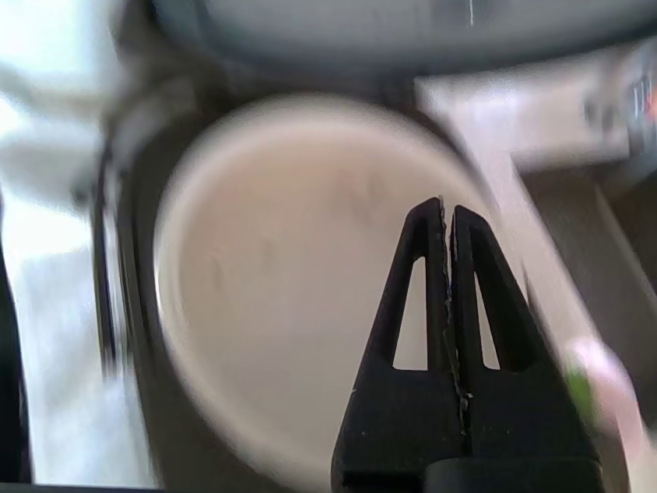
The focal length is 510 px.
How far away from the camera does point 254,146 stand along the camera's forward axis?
0.30 meters

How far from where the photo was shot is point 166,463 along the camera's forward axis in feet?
0.83

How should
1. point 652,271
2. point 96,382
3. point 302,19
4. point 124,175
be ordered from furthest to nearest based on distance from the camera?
point 652,271 > point 96,382 > point 124,175 > point 302,19

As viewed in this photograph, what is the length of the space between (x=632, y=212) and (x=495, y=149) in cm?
50.5

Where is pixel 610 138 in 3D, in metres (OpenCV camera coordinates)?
(0.480, -0.185, 0.805)

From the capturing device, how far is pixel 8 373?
369 millimetres

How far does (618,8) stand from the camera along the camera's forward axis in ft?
0.87

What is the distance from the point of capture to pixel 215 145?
29.9cm

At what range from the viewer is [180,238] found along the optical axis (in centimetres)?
28.1

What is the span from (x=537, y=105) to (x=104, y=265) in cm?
68.8

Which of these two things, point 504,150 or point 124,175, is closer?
point 124,175

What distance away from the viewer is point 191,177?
0.959 feet

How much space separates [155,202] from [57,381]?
0.17 m

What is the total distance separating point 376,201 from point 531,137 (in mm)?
440

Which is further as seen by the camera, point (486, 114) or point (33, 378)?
point (486, 114)

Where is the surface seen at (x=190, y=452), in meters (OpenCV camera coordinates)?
(-0.065, 0.098, 0.251)

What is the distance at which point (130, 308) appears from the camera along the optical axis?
27.6 cm

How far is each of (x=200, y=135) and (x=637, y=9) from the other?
0.852 feet

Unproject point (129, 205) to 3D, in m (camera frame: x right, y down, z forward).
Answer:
(-0.107, -0.023, 0.290)

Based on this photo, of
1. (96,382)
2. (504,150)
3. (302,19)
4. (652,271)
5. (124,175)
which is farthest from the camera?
(652,271)

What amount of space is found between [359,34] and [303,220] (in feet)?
0.52

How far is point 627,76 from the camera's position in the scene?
778mm

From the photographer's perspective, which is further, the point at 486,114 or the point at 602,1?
the point at 486,114
